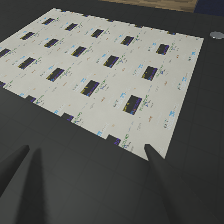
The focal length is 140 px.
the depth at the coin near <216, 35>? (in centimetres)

about 22.3 cm

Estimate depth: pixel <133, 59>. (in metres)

about 0.199 m

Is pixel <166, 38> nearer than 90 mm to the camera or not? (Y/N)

N

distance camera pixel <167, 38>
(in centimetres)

about 22.5 cm

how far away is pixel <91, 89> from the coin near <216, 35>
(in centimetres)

about 20.7 cm

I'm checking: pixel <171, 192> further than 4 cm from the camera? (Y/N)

Y

